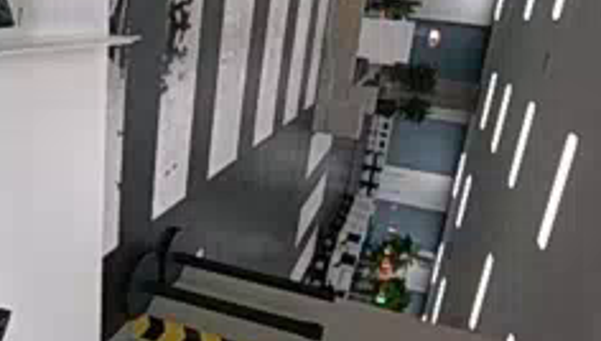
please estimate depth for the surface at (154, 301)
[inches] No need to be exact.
That's 107 inches.
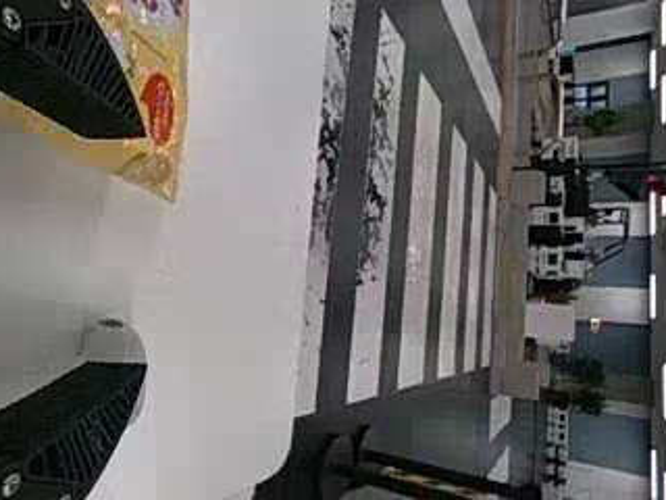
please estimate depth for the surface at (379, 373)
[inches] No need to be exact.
That's 107 inches.
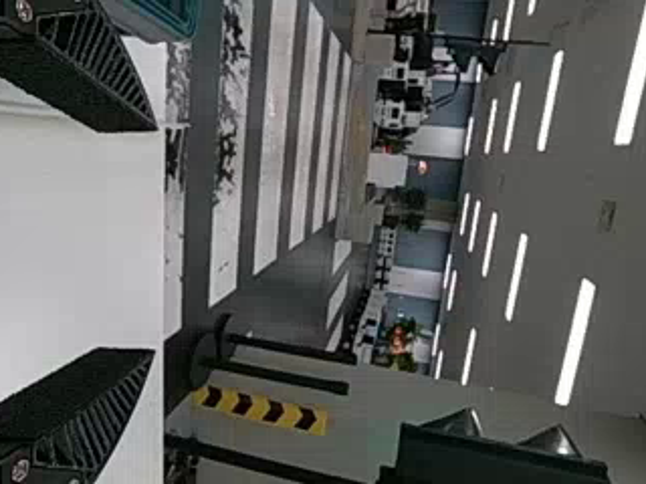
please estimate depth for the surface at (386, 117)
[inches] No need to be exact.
That's 346 inches.
